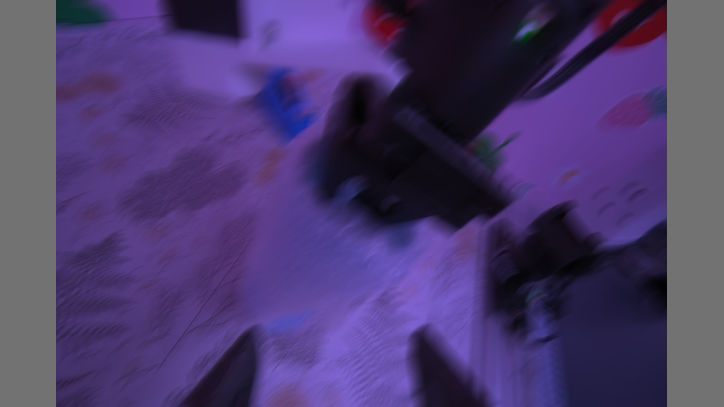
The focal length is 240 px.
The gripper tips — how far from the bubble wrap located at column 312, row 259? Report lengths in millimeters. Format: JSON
{"result_mm": 40}
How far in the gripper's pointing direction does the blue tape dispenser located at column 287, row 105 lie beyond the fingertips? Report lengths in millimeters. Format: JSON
{"result_mm": 332}
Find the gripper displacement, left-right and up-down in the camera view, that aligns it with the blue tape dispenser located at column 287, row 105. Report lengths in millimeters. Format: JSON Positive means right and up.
{"right_mm": -83, "up_mm": 40}
